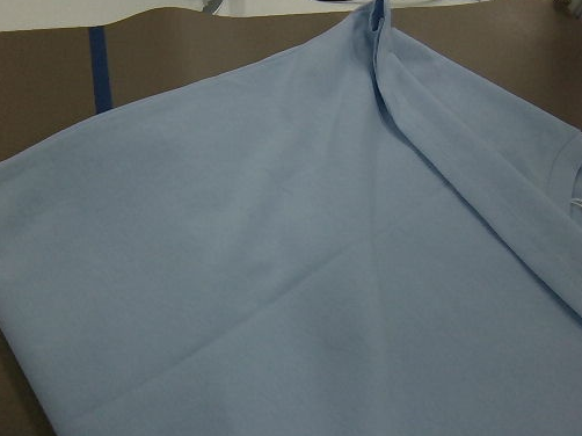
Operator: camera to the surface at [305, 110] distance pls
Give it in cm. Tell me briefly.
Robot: In camera coordinates, the surface at [305, 110] has a depth of 35.2 centimetres.
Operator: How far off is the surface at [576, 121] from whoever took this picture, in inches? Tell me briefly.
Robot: The depth of the surface at [576, 121] is 14.9 inches.
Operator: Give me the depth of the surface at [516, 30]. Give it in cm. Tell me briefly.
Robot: From the viewpoint of this photo, the surface at [516, 30] is 42.2 centimetres away.
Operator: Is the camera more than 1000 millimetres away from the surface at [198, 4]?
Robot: Nope.
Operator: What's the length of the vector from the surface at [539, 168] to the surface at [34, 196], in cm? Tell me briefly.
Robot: The estimated distance from the surface at [34, 196] to the surface at [539, 168] is 30.7 centimetres.
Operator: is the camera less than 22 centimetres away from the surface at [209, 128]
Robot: Nope.
